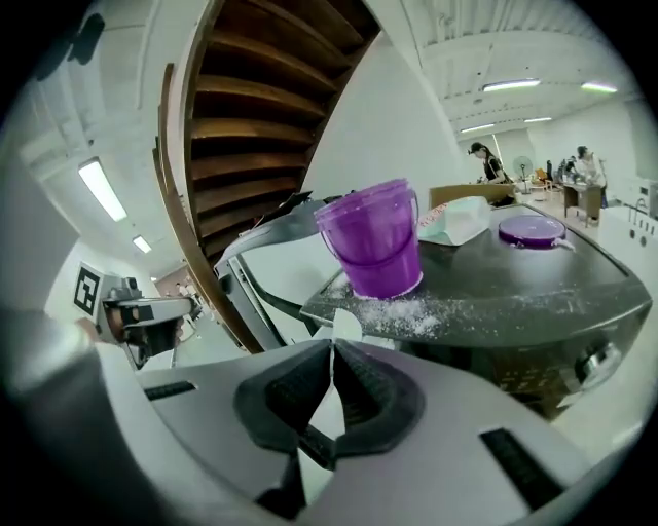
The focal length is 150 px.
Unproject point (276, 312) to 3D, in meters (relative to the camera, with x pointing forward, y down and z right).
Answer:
(0.611, 0.204, -0.240)

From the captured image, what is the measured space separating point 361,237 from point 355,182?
57.77 inches

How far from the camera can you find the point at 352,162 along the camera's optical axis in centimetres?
134.2

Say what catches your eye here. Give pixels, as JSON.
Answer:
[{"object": "scoop", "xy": [344, 327]}]

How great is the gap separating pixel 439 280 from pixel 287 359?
0.250 m

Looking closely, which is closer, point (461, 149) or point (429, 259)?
point (429, 259)

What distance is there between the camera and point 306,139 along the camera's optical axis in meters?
1.264

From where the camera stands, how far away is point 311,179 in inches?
64.68

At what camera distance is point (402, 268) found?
223mm

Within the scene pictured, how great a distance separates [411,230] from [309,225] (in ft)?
1.356

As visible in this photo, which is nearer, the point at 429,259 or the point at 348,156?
the point at 429,259

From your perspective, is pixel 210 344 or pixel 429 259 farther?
pixel 210 344

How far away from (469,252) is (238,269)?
2.507 ft

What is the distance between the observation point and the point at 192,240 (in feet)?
3.531

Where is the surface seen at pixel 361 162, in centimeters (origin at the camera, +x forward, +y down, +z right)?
(130.5, -96.0, 26.3)

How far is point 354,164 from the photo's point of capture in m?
1.347

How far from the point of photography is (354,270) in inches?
9.75

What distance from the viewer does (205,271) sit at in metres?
1.156
